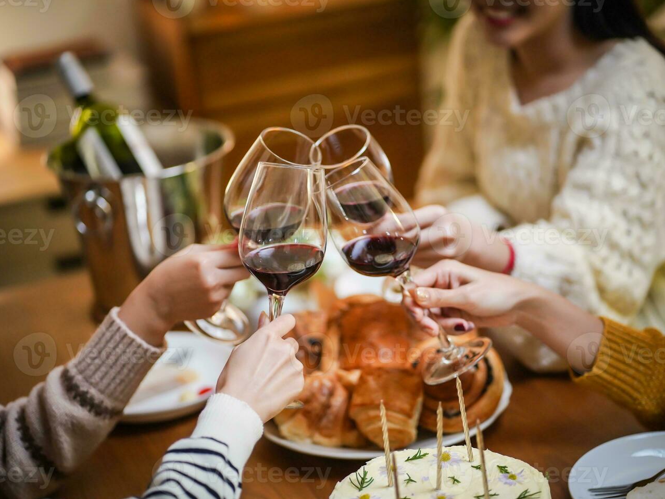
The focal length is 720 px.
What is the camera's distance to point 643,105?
1.29 meters

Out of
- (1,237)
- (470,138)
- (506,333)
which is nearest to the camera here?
(506,333)

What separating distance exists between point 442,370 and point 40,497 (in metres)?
0.56

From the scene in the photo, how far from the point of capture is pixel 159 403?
1.08 m

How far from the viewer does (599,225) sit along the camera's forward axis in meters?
1.28

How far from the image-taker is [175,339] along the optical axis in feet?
4.15

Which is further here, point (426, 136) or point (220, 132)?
point (426, 136)

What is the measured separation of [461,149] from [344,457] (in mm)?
1010

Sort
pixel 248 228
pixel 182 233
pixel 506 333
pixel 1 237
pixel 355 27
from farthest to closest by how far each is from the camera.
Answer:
pixel 355 27, pixel 1 237, pixel 182 233, pixel 506 333, pixel 248 228

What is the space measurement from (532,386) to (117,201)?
78 cm

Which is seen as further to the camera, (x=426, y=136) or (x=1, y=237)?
(x=426, y=136)

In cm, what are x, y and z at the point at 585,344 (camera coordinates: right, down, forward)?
(36, 14, 103)

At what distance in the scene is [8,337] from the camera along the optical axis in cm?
136

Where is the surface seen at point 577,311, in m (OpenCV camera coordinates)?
(0.36, 0.09, 1.05)

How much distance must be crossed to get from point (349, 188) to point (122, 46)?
2.38 m

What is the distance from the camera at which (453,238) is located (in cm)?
116

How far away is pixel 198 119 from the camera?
2688 millimetres

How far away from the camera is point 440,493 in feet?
2.50

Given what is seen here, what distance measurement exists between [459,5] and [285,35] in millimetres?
665

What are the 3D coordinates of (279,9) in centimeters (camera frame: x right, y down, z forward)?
(-19, -88, 263)

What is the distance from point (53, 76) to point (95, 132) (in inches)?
44.2

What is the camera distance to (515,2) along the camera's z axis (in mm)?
1366

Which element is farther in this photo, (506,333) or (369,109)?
(369,109)
